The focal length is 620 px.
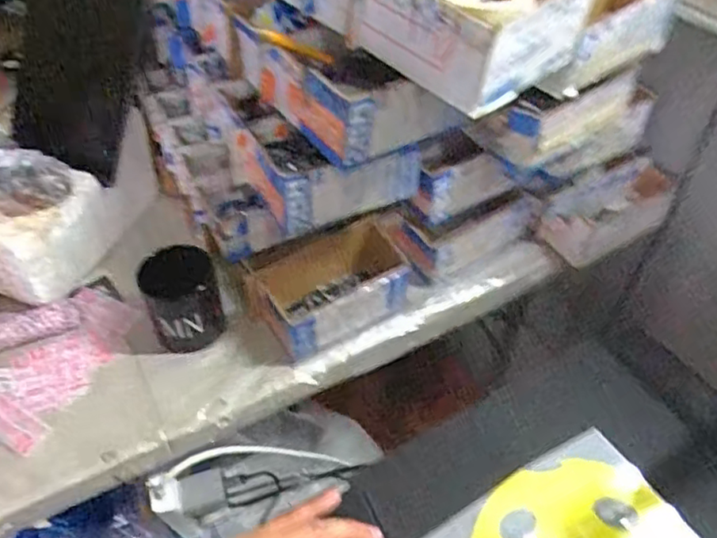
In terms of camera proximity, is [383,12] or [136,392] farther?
[136,392]

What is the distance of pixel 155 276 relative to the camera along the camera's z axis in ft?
2.395

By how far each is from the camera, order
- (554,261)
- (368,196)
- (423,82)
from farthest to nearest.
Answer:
(554,261) > (368,196) > (423,82)

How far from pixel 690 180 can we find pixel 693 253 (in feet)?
0.359

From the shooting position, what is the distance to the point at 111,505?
69.8 cm

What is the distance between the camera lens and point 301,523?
1.383 ft

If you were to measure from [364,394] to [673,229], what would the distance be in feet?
1.588

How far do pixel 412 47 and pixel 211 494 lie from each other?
537 millimetres

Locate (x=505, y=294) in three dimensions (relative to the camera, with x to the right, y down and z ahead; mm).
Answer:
(188, 33, 797)

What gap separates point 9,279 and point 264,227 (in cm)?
33.2

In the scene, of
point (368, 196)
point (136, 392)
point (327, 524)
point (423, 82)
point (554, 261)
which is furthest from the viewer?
point (554, 261)

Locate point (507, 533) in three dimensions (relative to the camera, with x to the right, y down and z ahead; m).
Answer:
(0.106, 0.189, 0.443)

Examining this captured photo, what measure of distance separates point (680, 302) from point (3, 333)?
0.887 meters

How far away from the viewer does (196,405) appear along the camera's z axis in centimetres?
66.7

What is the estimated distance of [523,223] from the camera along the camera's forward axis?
2.608ft

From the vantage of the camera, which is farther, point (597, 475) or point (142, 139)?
point (142, 139)

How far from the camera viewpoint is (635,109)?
74.0 centimetres

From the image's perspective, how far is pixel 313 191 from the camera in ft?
1.910

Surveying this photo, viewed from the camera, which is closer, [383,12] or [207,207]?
[383,12]

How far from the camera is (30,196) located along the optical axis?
2.272ft

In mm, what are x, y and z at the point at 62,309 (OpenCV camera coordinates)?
(-351, 48, 735)

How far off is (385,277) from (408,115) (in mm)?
195

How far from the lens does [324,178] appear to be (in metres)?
0.575
